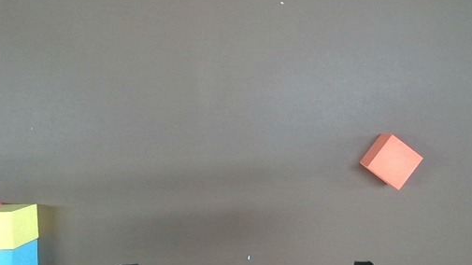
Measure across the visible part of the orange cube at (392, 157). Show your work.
Actual span: about 6.2 cm
Opposite edges: (378, 176), (404, 143)
Span in pixels = sqrt((404 - 378)^2 + (176 - 143)^2) = 42 px
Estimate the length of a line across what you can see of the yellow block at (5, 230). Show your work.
Actual span: about 7.0 cm
Opposite edges: (4, 204), (6, 248)
Span in pixels = sqrt((6 - 4)^2 + (248 - 204)^2) = 44 px
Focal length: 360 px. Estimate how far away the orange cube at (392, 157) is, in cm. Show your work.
Distance = focal length * actual span / span in pixels = 360 * 6.2 / 42 = 53.1 cm
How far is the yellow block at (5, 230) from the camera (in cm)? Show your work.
Distance = focal length * actual span / span in pixels = 360 * 7.0 / 44 = 57.3 cm
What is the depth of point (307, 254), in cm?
60.7
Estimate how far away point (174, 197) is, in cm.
61.2
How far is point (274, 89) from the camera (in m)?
0.601
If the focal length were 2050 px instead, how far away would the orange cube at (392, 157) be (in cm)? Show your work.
Distance = focal length * actual span / span in pixels = 2050 * 6.2 / 42 = 302.6 cm
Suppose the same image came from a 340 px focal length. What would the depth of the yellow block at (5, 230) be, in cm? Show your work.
Distance = focal length * actual span / span in pixels = 340 * 7.0 / 44 = 54.1 cm
